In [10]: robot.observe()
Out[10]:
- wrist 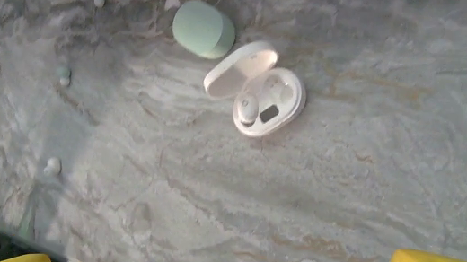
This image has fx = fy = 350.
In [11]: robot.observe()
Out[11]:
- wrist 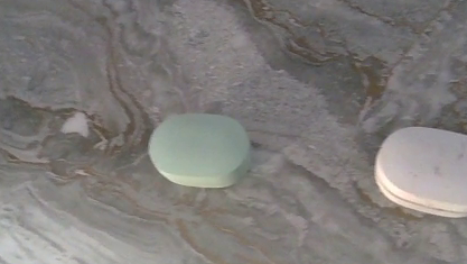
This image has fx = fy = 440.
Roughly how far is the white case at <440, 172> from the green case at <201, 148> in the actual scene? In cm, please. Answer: 12.6
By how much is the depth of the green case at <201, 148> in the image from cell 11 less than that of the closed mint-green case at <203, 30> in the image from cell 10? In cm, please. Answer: 3.8
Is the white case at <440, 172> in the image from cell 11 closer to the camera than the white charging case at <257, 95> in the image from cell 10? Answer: Yes.
